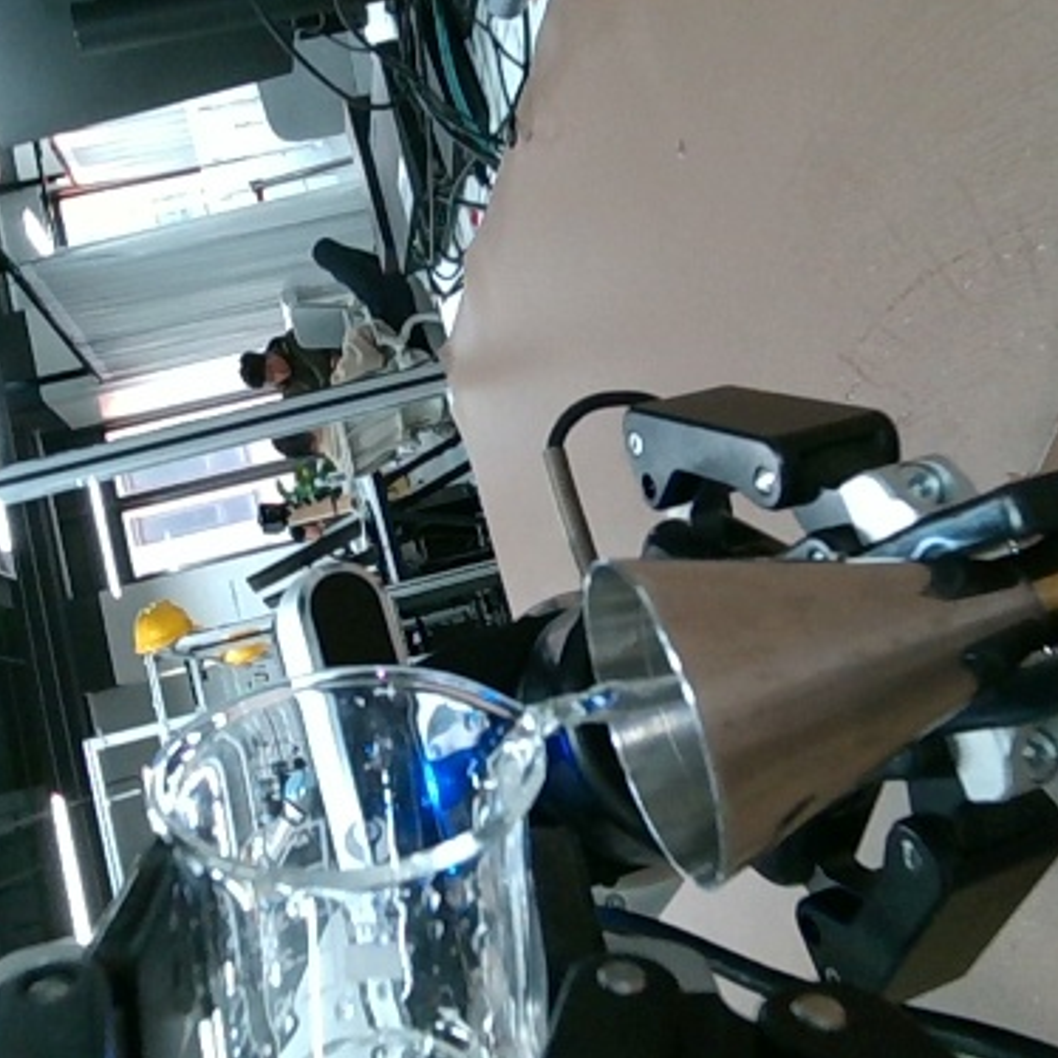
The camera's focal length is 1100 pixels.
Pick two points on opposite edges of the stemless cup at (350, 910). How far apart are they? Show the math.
True size ≈ 4.3 cm
Edge pixels: (189, 912), (534, 908)
Size in the image = √((534 - 189)² + (912 - 908)²) = 345 px
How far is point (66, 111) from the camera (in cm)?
107.7
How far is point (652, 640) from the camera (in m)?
0.179
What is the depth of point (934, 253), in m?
0.374
